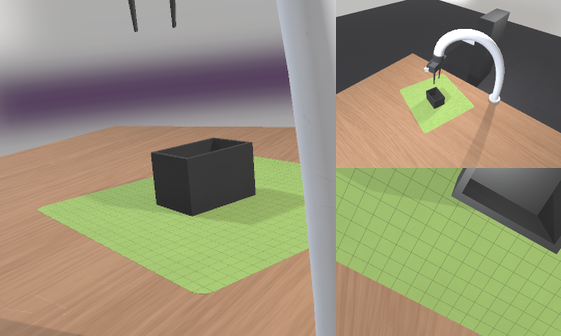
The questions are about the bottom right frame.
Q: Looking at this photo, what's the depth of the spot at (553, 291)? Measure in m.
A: It's 0.364 m away.
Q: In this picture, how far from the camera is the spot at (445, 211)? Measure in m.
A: The spot at (445, 211) sits about 0.342 m away.
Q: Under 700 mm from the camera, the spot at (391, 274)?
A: Yes
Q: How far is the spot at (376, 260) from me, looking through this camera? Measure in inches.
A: Around 14.5 in.
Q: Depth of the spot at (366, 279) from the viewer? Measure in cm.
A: Roughly 37.7 cm from the viewpoint.
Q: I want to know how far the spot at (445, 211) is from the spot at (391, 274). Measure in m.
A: ~0.091 m
